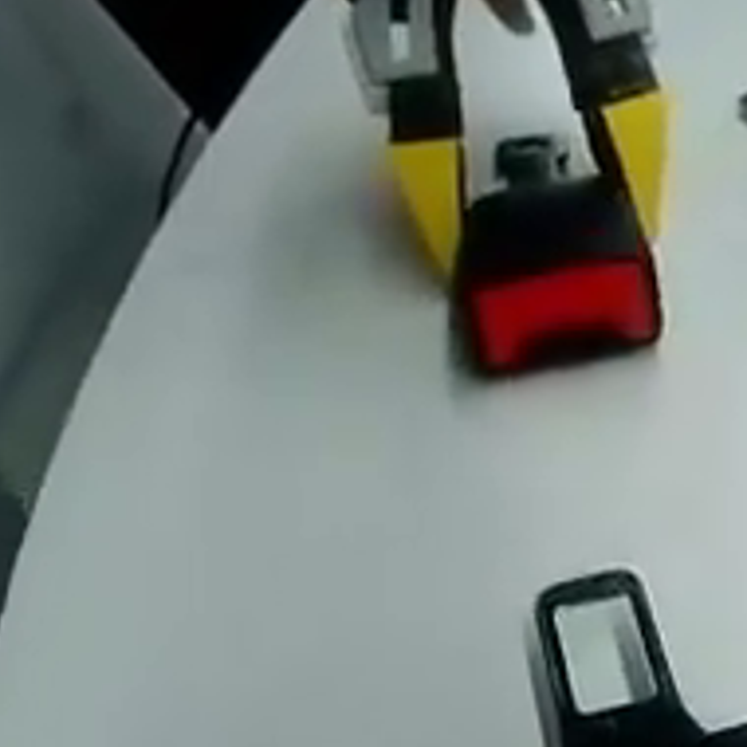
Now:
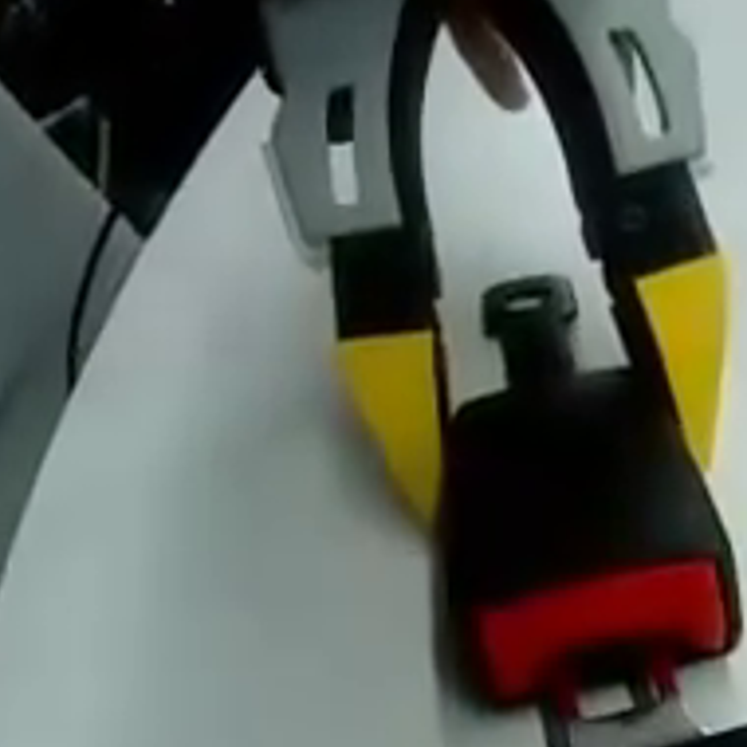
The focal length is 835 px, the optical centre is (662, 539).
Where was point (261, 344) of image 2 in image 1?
[317, 196]
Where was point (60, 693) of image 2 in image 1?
[146, 417]
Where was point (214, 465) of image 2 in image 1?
[279, 271]
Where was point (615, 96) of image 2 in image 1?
out of view
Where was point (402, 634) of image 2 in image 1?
[422, 355]
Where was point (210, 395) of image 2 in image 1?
[275, 229]
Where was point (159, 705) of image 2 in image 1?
[229, 412]
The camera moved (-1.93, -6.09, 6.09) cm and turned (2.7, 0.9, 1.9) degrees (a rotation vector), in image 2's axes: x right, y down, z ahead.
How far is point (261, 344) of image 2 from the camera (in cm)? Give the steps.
In image 1: (317, 196)
Lens distortion: too large to triangulate
Estimated depth ~ 26.3 cm
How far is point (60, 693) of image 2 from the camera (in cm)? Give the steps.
In image 1: (146, 417)
Lens distortion: too large to triangulate
Estimated depth ~ 16.5 cm
